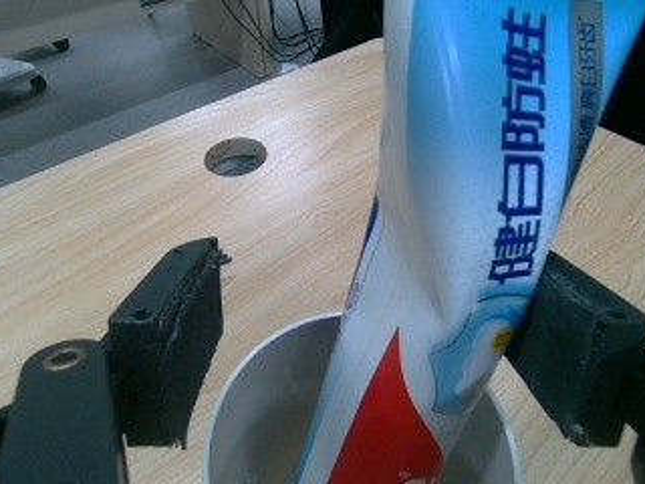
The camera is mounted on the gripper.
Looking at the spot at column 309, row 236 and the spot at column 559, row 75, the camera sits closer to the spot at column 559, row 75.
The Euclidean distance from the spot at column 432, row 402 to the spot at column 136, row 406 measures 2in.
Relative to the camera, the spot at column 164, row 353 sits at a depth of 3in.
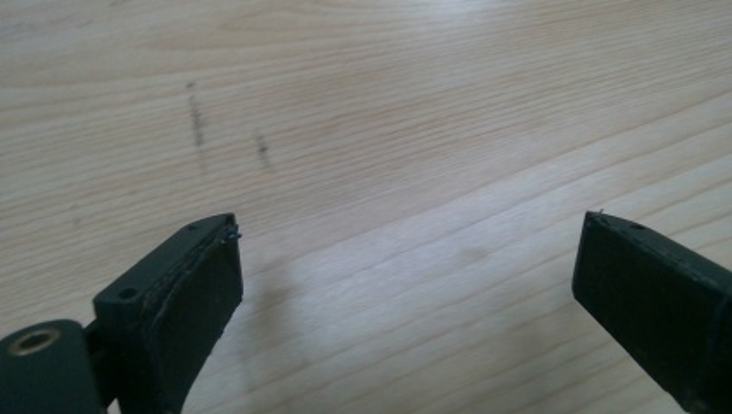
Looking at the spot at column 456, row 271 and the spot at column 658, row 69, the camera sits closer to the spot at column 456, row 271.
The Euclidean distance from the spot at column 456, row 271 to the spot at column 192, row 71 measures 5in.
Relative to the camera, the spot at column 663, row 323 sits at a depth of 3in.
